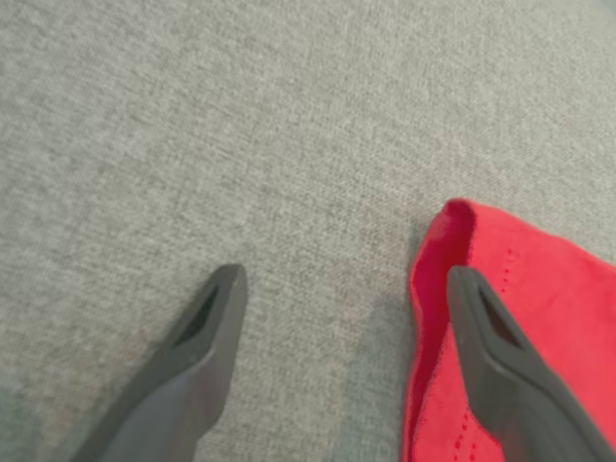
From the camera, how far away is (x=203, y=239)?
0.319 feet

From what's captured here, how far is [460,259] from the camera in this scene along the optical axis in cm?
11.8

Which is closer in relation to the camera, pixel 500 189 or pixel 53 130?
pixel 53 130

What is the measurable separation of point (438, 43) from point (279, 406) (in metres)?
0.117

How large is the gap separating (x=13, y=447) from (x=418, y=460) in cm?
7.2

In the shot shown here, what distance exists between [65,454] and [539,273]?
115mm

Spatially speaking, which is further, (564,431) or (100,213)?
(100,213)

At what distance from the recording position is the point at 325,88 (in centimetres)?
12.4

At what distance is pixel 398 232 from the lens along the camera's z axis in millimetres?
120

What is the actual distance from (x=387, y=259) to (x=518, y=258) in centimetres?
3.6

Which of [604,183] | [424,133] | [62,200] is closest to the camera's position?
[62,200]

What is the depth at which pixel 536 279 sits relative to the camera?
0.129 metres

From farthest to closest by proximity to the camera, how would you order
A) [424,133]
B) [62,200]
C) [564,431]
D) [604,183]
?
[604,183] → [424,133] → [62,200] → [564,431]

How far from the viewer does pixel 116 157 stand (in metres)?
0.095

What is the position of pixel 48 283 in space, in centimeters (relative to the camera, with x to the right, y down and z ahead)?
(-4.2, 0.9, 8.3)

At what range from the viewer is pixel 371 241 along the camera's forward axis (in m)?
0.115

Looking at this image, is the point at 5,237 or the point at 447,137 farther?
the point at 447,137

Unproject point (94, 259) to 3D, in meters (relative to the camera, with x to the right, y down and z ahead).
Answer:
(-0.036, 0.005, 0.087)

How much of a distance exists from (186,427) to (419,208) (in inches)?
3.08

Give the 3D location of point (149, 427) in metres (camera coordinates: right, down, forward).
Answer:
(-0.021, 0.026, 0.066)

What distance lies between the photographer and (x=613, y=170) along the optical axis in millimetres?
179

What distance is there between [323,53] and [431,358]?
79 mm

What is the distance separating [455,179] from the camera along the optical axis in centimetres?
13.5
